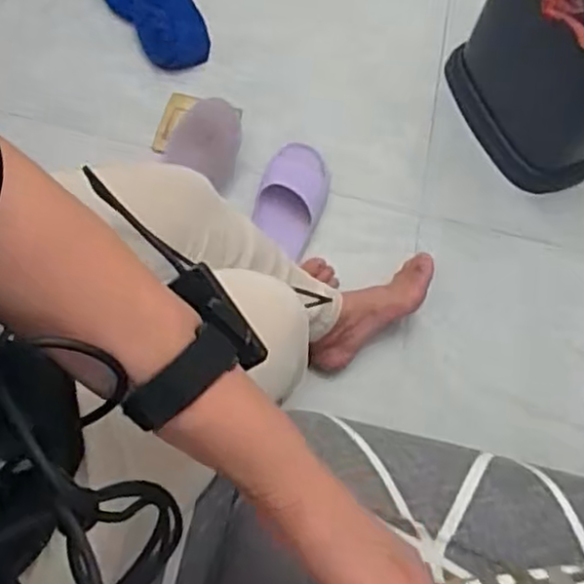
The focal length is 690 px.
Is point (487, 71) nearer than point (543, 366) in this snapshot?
No

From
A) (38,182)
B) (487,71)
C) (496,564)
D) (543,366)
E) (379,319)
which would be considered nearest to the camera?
(38,182)

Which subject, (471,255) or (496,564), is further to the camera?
(471,255)

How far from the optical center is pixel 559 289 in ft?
3.593

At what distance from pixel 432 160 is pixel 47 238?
0.968 meters

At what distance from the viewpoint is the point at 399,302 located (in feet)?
3.124

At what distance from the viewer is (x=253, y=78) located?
1.195m

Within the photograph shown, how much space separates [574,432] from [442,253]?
31.8cm

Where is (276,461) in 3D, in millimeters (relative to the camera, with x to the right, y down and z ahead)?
(-9, 85, 363)

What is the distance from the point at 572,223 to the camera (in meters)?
1.145

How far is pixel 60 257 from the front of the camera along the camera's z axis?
1.045 feet

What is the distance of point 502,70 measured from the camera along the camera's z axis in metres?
1.144

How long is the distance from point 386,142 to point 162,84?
403 millimetres

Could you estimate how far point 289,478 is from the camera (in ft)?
1.192

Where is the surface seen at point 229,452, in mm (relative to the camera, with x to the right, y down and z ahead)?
(-33, 81, 362)

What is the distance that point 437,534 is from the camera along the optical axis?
0.511m

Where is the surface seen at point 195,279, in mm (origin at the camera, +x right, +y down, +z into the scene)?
(-58, -8, 409)

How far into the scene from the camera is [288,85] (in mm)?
1213

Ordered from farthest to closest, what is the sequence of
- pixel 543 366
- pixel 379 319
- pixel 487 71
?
pixel 487 71, pixel 543 366, pixel 379 319

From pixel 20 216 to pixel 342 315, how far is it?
650 mm

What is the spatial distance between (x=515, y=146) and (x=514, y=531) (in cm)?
79.3

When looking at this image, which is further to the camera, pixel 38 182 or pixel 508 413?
pixel 508 413

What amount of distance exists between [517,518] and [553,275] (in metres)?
0.659
